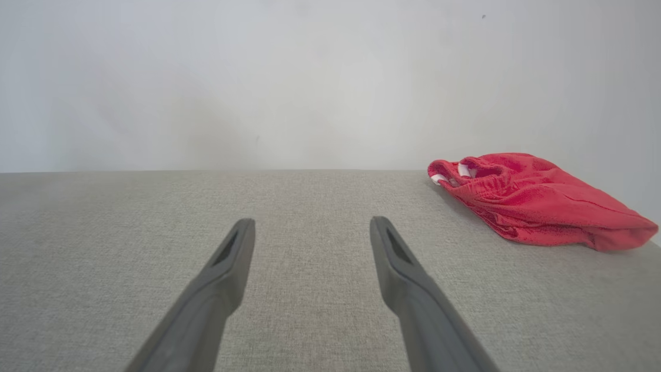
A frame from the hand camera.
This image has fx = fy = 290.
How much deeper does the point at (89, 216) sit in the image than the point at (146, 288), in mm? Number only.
82

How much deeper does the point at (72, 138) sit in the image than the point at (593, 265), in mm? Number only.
324

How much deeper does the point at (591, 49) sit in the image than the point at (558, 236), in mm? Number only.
243

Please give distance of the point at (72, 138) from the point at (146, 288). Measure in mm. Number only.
558

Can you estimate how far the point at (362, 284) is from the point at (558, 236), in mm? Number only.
191

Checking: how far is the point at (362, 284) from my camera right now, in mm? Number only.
206

